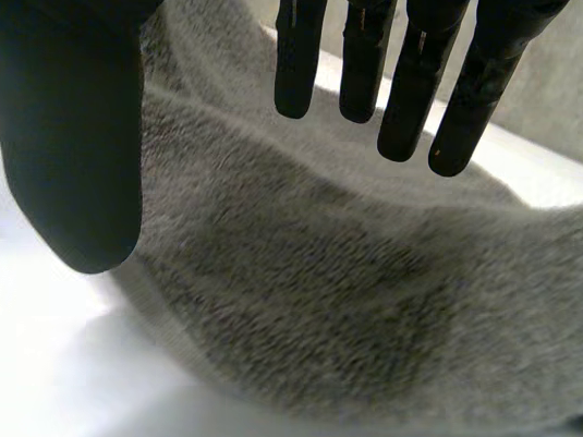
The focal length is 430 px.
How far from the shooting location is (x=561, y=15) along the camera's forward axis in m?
0.58

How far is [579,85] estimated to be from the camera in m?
0.59

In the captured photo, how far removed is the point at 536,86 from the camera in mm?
617

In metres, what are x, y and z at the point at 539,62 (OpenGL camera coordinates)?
(0.353, 0.221, -0.608)

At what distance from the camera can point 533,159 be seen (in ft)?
1.82

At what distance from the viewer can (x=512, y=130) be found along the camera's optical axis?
0.65 m

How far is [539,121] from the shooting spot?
62.4 centimetres

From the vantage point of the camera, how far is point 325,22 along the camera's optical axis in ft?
2.63

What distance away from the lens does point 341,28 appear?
78.5cm

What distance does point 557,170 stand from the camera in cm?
54.1
